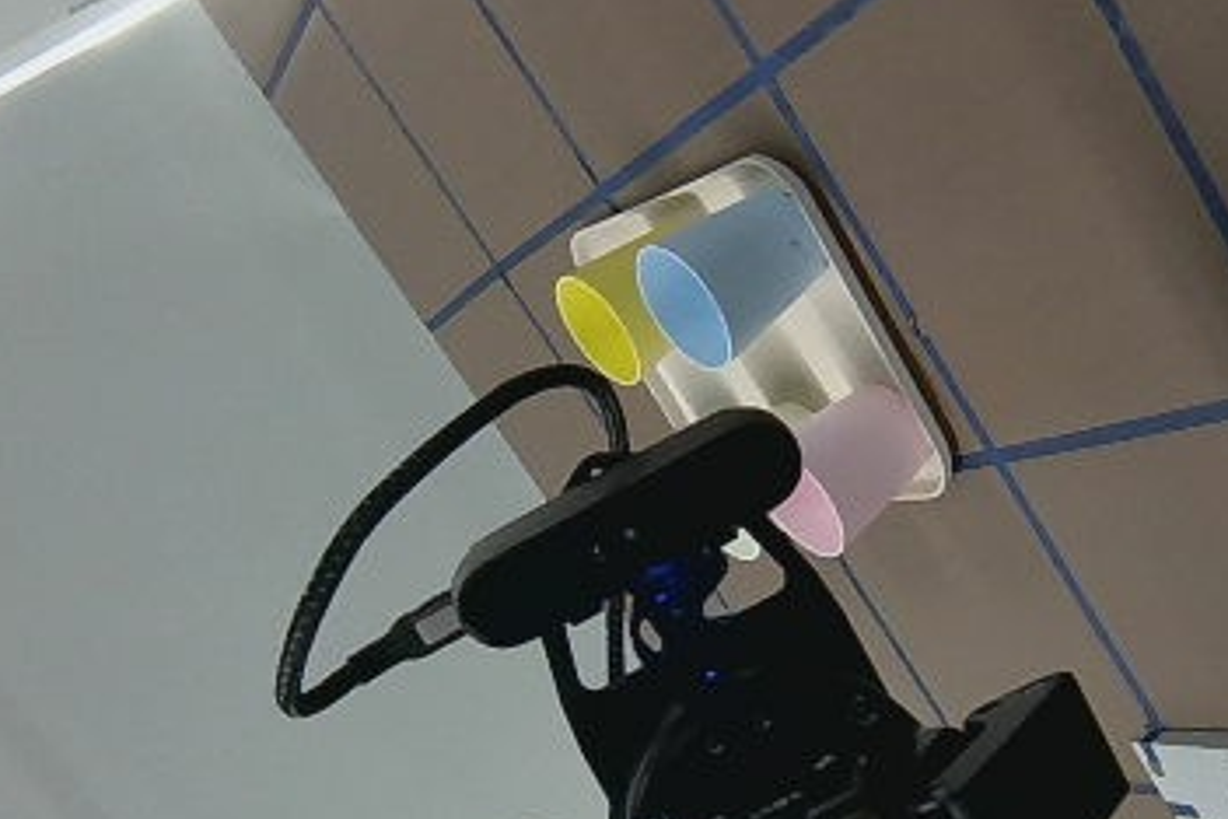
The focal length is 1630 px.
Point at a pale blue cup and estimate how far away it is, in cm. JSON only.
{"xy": [725, 271], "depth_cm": 85.6}
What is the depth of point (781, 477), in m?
0.377
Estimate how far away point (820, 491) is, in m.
0.949
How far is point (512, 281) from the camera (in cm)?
127.6
